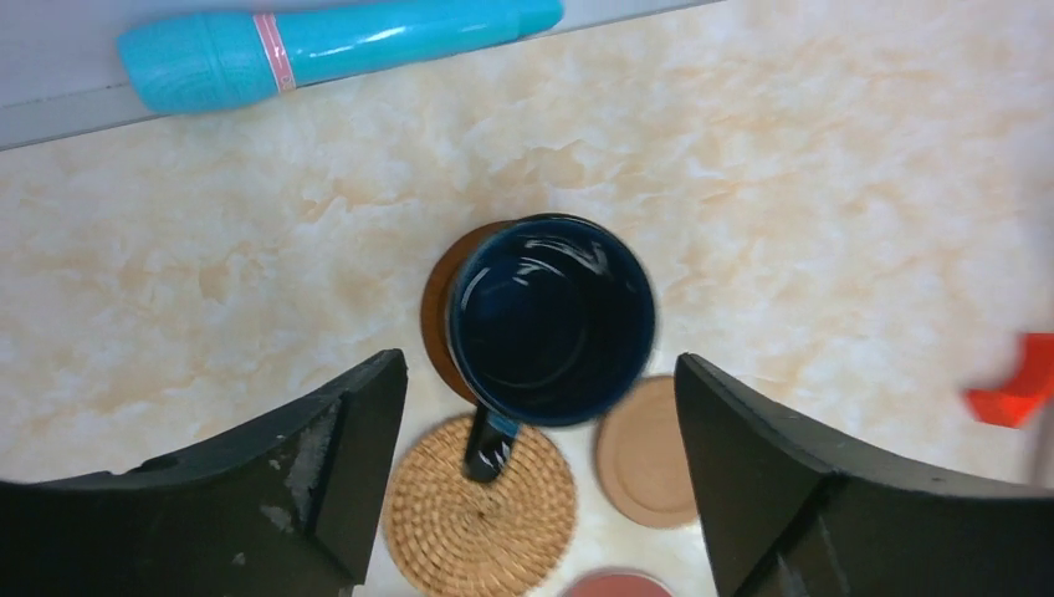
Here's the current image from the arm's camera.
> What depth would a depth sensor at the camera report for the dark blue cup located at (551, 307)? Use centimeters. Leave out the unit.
30.1
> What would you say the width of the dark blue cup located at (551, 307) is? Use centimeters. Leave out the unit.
8.5
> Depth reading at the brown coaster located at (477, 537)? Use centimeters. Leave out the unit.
29.8
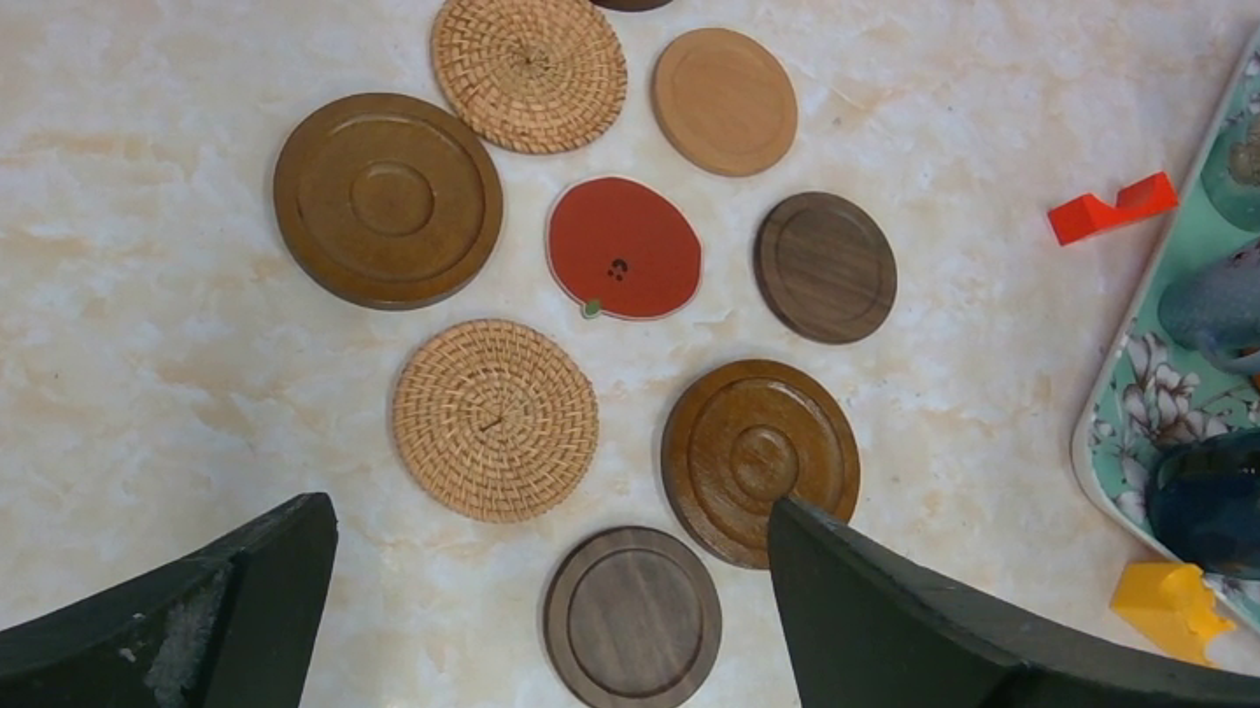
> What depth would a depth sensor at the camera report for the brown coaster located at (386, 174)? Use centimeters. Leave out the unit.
37.1
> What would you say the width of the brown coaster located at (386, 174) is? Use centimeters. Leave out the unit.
10.8
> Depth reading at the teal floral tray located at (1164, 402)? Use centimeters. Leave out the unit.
47.2
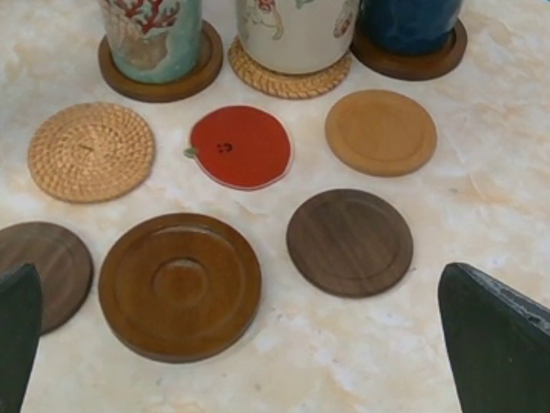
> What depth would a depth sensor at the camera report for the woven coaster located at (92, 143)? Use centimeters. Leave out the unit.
52.4
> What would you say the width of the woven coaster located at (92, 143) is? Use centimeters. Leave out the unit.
9.8
